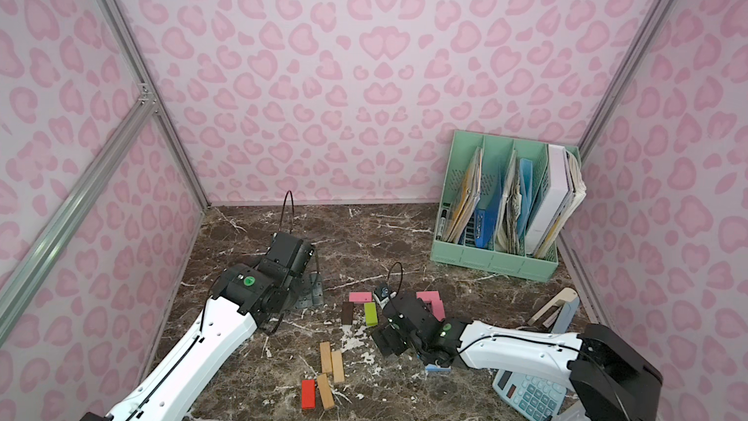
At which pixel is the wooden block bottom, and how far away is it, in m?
(327, 396), 0.832 m
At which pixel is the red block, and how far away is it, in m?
(308, 388), 0.853 m
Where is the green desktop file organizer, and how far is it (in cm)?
(504, 204), 93.2 cm
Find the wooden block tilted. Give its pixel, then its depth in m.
(337, 358), 0.894 m
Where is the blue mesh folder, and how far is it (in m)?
(485, 222), 1.172 m
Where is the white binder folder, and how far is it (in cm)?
(561, 198), 90.6 cm
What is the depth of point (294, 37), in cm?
88.6
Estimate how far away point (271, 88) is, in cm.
98.0
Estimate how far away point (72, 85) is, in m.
0.726
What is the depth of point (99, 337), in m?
0.803
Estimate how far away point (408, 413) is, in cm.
81.9
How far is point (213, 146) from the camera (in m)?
1.102
